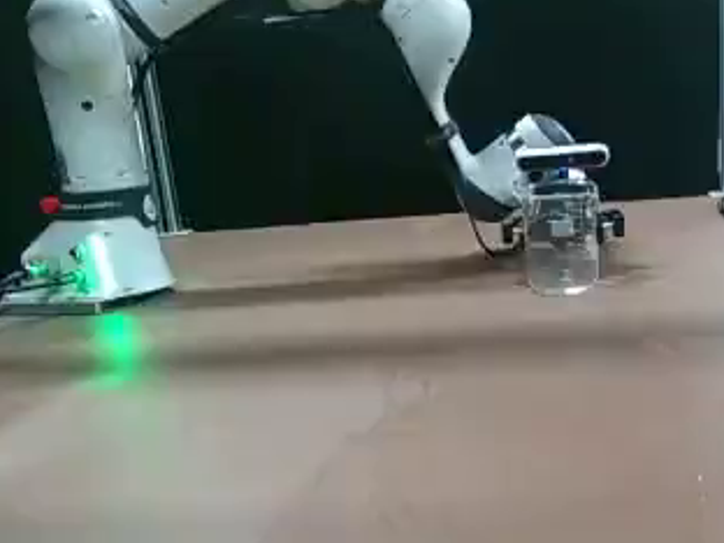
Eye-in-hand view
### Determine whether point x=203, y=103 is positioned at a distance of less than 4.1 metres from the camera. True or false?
True

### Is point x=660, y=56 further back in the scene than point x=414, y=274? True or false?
True

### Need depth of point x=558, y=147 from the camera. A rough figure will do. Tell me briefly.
In camera coordinates, point x=558, y=147 has a depth of 1.2 metres.

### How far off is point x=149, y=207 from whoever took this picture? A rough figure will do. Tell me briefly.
Point x=149, y=207 sits 1.3 metres from the camera.

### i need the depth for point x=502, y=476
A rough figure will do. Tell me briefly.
The camera sees point x=502, y=476 at a depth of 0.6 metres.

